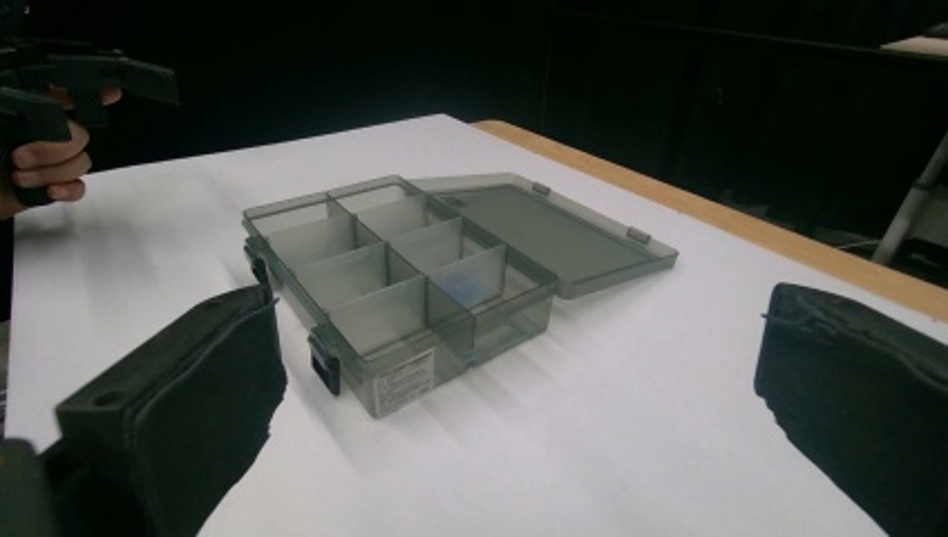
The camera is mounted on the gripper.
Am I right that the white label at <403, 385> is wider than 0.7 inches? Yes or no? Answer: Yes.
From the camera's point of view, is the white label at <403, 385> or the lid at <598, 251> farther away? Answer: The lid.
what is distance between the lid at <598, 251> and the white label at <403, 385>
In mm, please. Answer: 211 millimeters.
